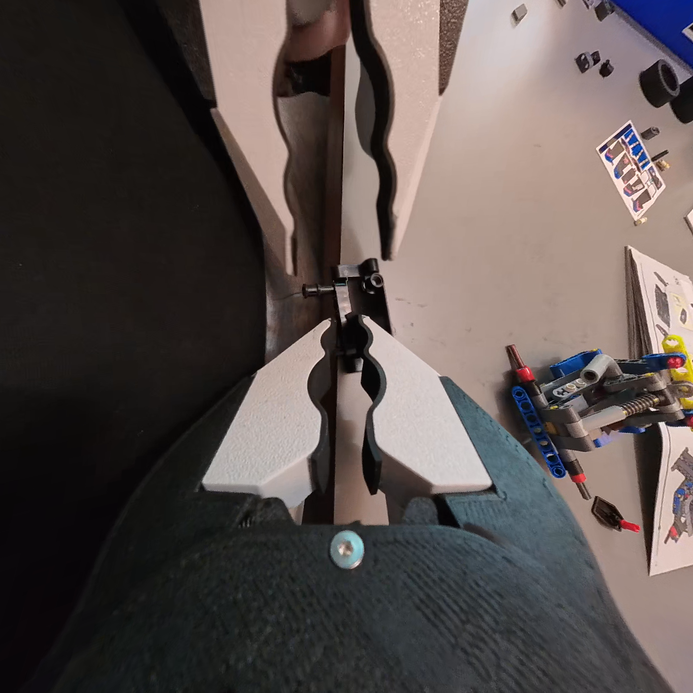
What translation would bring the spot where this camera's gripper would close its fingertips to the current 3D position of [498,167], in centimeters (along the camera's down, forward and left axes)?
(-11.8, 6.3, -11.3)

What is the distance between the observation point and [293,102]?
16.8 cm

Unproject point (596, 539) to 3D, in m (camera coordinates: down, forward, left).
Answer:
(0.134, 0.202, -0.174)

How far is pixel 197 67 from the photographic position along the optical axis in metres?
0.09

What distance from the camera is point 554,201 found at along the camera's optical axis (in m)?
0.23

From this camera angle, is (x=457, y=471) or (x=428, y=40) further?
(x=428, y=40)

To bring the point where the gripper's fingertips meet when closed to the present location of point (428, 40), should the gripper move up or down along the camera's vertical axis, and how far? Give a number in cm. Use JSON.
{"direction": "up", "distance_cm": 9.1}

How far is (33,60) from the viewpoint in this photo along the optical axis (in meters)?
0.07

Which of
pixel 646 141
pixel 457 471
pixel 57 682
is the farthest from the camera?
pixel 646 141

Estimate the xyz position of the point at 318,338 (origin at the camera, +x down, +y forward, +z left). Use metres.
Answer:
(-0.003, 0.113, 0.011)

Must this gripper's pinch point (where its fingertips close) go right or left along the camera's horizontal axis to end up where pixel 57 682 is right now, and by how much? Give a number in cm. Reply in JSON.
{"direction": "left", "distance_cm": 3.9}

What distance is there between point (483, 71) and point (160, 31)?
0.23 meters

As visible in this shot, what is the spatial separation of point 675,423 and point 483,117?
0.764 ft

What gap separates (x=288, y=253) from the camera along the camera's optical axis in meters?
0.13

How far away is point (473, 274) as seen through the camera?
0.635ft

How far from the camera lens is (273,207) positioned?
0.11m

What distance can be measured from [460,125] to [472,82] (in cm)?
4.3

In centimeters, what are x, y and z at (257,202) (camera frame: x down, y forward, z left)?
(-5.8, 11.6, 3.6)

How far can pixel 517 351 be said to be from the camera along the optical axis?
0.631 feet

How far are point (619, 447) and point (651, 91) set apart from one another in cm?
37.7

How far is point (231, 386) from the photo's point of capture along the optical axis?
0.388 ft

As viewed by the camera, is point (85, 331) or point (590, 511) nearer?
point (85, 331)

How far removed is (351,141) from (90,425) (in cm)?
18.5

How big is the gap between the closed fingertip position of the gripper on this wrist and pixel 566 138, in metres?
0.27

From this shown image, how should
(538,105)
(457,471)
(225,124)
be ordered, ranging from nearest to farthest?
(457,471)
(225,124)
(538,105)

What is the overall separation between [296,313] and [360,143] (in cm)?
10.0
